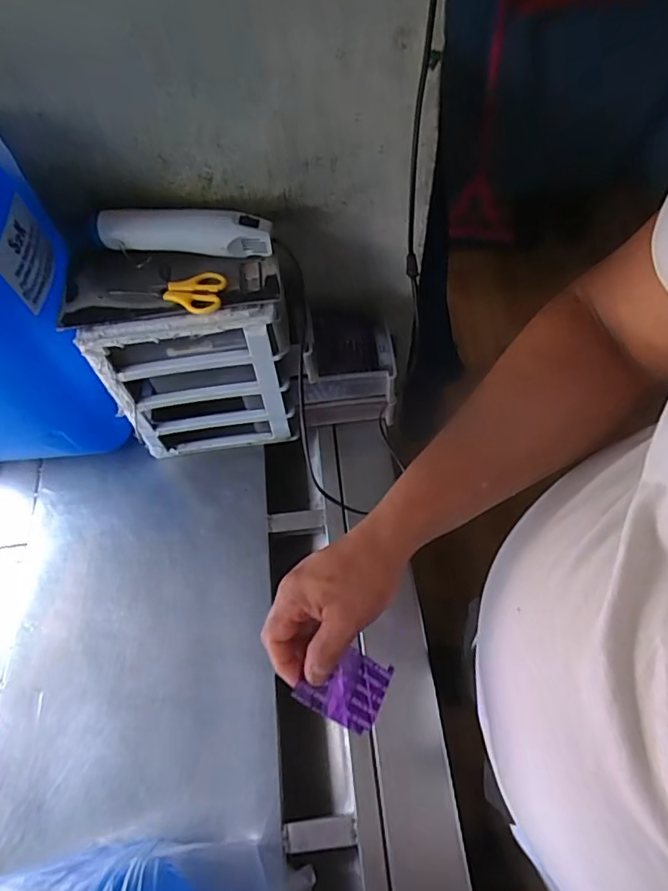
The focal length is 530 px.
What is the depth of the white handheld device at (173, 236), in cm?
57.7
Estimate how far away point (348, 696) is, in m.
0.389
